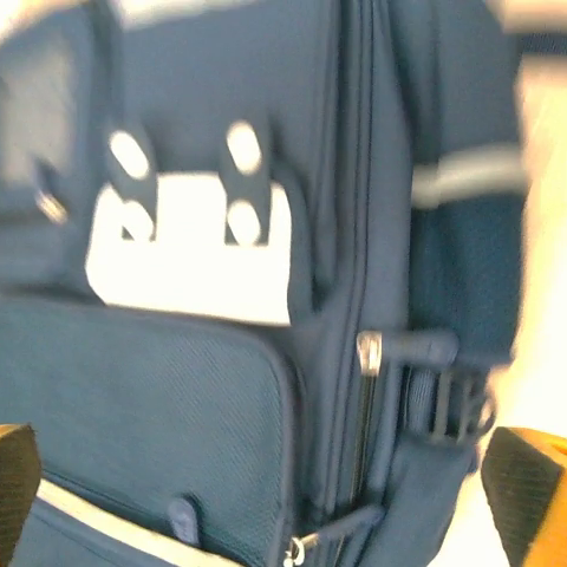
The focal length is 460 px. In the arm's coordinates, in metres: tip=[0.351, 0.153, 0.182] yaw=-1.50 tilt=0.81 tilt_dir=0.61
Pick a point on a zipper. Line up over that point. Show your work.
Zipper: pixel (365, 390)
Where the gripper would land: (396, 417)
Offset right in the picture ≈ -0.011 m
Offset up in the picture ≈ 0.011 m
Picture right, in the arm's axes = (cos(yaw), sin(yaw)) = (cos(-1.50), sin(-1.50)) = (0.071, -0.997)
Picture up, in the arm's axes = (-sin(yaw), cos(yaw)) = (0.997, 0.071)
Move = offset right × picture right + offset up × picture up = -0.011 × (0.071, -0.997) + 0.011 × (0.997, 0.071) = (0.010, 0.012) m
Goal = tip + move = (0.351, 0.153) + (0.010, 0.012) = (0.361, 0.165) m
Distance to move = √(0.010² + 0.012²) = 0.016 m
Lined up already (within 0.02 m)? 0.016 < 0.02, so yes
